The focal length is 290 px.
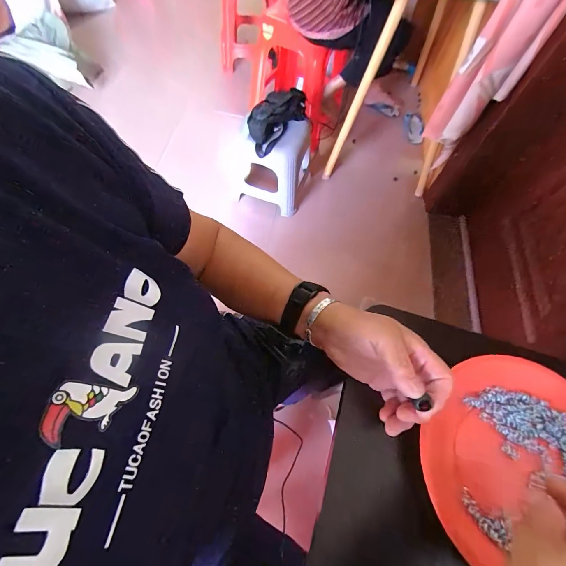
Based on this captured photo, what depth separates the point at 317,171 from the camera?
5.146 ft

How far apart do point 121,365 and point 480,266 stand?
147.0 cm

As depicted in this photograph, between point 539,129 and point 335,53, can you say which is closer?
point 539,129

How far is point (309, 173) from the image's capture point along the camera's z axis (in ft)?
5.065

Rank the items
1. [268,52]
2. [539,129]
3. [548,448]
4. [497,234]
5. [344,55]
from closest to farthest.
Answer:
[548,448] < [539,129] < [497,234] < [344,55] < [268,52]

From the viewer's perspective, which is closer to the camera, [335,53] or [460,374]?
[460,374]

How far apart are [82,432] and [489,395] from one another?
36.2 centimetres

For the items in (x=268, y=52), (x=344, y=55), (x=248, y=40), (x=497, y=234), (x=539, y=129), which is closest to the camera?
(x=539, y=129)

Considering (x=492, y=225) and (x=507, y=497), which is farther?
(x=492, y=225)

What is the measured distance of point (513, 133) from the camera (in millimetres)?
1023

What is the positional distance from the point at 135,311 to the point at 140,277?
0.93 inches

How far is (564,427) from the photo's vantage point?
29.7 centimetres

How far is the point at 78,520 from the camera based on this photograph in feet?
0.495

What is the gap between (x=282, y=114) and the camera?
117.4 centimetres

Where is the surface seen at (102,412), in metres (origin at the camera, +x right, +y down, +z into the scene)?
(-0.106, 0.076, 0.173)

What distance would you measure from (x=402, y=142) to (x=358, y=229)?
61.2cm

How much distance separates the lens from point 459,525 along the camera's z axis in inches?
9.93

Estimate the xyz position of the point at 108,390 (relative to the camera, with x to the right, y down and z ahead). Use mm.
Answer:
(-106, 65, 178)

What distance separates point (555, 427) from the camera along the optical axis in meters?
0.298

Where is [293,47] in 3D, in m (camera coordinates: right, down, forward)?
(0.045, -0.982, 1.228)

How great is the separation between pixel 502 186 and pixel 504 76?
1.314ft

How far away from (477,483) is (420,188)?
1375 millimetres

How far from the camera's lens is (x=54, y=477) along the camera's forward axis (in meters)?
0.148
